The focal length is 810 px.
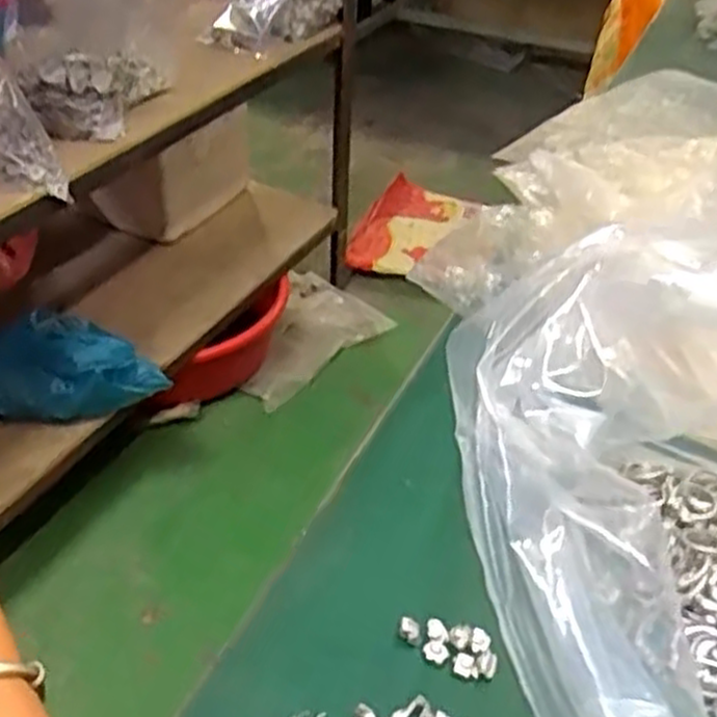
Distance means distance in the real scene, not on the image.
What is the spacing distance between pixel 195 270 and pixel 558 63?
4.544 ft

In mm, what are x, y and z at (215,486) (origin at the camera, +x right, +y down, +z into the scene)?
(-233, 207, 1315)

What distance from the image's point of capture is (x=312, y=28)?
123.4 cm

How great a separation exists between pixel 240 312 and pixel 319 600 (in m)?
1.131

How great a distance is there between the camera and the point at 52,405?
1098mm

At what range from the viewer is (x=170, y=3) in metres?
1.296

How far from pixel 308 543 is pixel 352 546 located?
2.1cm

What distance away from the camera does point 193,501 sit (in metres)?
1.293

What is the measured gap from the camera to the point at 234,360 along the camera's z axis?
4.764ft

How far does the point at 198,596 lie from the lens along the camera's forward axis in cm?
116.6

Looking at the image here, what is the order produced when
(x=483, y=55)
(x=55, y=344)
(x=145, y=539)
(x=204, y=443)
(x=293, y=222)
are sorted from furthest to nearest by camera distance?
(x=483, y=55) > (x=293, y=222) > (x=204, y=443) > (x=145, y=539) > (x=55, y=344)

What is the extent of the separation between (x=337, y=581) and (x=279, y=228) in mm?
1243

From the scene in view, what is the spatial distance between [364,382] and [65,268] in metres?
0.598

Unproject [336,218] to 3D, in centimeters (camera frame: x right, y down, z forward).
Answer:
(-4.4, -27.3, 156.8)

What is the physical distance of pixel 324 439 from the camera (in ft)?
4.506

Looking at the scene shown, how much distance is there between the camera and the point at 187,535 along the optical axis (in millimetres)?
1236

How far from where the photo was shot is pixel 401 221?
185.8cm

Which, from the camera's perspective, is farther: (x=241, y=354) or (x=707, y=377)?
(x=241, y=354)

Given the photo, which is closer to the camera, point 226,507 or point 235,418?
point 226,507

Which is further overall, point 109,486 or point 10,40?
point 109,486

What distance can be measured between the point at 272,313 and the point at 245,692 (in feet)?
3.876

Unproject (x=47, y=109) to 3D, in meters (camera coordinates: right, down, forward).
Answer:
(-0.389, -0.311, 0.964)

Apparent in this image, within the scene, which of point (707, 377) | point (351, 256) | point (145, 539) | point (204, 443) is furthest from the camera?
point (351, 256)
